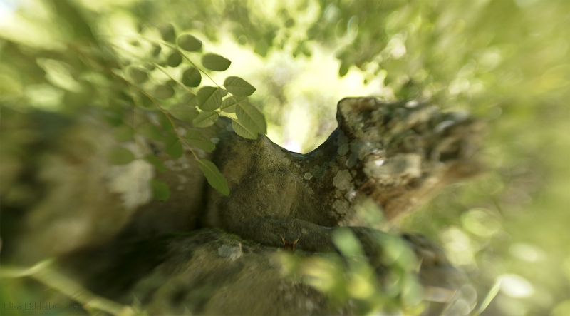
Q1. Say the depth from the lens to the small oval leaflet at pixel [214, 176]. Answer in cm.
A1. 22.5 cm.

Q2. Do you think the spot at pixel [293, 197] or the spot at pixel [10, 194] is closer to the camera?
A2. The spot at pixel [10, 194].

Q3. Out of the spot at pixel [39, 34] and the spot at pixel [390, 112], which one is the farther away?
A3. The spot at pixel [390, 112].

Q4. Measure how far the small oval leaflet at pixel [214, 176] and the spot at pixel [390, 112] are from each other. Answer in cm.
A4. 22.9 cm.

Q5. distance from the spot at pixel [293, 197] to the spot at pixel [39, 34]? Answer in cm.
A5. 25.5 cm.

